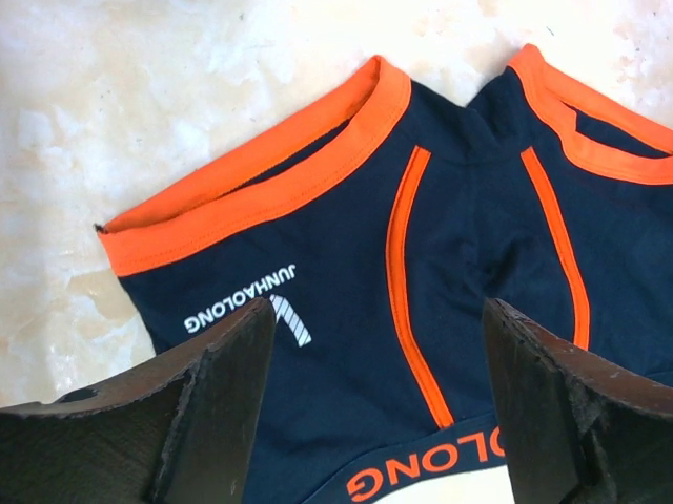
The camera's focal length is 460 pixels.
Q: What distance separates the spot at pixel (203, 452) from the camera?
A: The spot at pixel (203, 452) sits about 93 millimeters away.
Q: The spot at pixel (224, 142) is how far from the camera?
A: Looks like 230 millimeters.
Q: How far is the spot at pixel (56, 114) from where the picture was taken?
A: 216 millimeters from the camera.
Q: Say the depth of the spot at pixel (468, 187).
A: 245 millimeters, roughly.
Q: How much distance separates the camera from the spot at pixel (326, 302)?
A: Looks like 231 millimeters.
